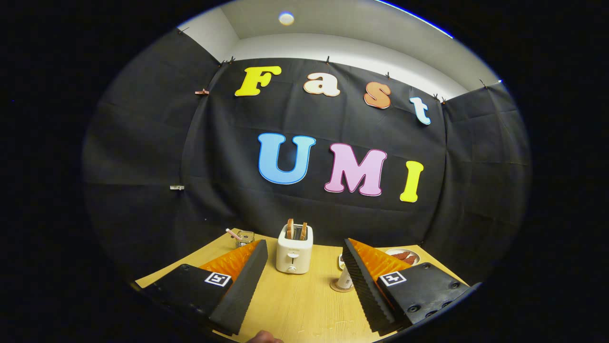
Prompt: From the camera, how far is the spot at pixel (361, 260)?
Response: 9.6 cm

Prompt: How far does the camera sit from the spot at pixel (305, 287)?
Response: 39.4 cm

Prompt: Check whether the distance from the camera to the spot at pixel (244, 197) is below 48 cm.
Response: No

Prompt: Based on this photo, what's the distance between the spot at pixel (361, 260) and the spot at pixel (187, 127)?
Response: 119.8 cm

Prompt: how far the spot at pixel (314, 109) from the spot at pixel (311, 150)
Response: 29.7 cm

